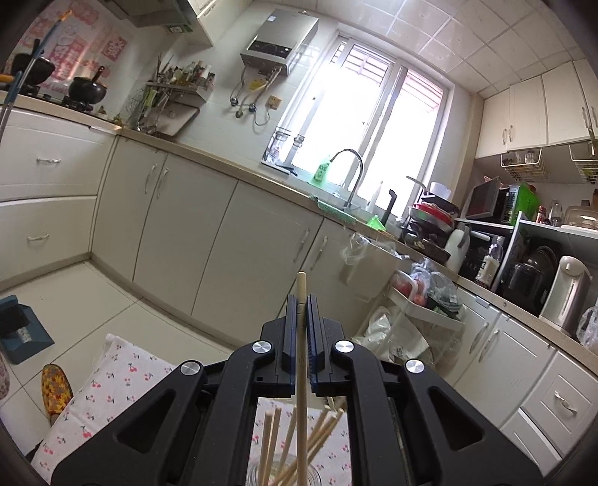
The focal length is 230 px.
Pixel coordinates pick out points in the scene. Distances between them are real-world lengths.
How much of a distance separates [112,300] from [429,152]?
7.304ft

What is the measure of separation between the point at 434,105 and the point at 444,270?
145.7 centimetres

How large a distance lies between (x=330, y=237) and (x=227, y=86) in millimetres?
1281

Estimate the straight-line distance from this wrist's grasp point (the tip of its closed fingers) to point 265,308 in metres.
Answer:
0.881

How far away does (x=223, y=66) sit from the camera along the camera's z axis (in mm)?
1236

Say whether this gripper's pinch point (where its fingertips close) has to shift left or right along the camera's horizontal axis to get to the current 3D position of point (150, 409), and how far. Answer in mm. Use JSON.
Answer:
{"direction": "left", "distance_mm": 41}

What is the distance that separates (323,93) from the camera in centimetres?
142.5

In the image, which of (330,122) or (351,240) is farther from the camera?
(330,122)

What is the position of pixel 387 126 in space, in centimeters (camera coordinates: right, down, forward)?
(66.8, -86.4, 145.8)

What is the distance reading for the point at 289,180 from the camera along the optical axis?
141.2 cm

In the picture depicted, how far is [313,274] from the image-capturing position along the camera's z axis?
923 mm

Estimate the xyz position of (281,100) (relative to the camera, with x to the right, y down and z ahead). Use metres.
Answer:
(-0.108, -0.948, 1.318)

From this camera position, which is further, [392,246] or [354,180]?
[354,180]

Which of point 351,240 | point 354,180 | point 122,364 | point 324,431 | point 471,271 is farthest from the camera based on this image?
point 354,180

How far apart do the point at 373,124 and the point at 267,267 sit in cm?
128.3

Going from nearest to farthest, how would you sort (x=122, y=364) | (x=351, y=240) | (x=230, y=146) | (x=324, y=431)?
(x=324, y=431) → (x=122, y=364) → (x=351, y=240) → (x=230, y=146)

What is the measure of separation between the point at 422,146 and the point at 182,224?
1.704 meters

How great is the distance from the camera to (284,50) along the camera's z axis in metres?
1.092

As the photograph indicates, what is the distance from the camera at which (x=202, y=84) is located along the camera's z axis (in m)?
1.169

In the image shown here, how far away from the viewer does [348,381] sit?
0.204 ft

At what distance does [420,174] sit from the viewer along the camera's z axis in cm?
148.3

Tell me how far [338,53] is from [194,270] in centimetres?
186.9

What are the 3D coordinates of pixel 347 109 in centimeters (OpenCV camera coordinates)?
(36.4, -97.6, 145.6)

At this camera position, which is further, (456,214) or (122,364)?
(456,214)

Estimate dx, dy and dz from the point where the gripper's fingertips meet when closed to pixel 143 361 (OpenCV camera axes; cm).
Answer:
(-25.4, 16.0, 15.0)

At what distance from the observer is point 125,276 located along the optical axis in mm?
954

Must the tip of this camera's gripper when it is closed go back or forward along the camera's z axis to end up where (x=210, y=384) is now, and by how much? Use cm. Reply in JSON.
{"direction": "back", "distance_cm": 6.9}
